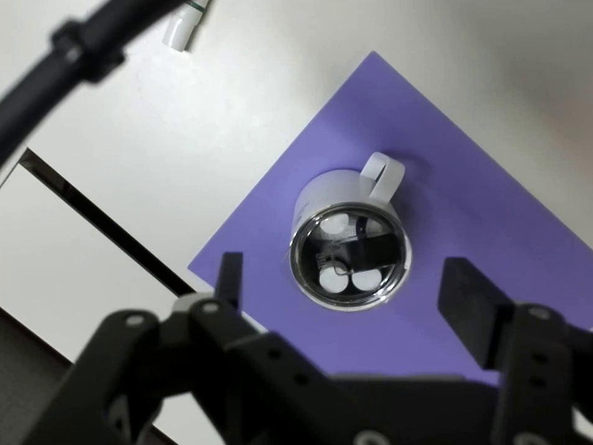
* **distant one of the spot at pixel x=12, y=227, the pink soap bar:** No pink soap bar visible
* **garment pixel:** No garment in view
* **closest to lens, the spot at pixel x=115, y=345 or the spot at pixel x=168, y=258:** The spot at pixel x=115, y=345
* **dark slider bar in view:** 1
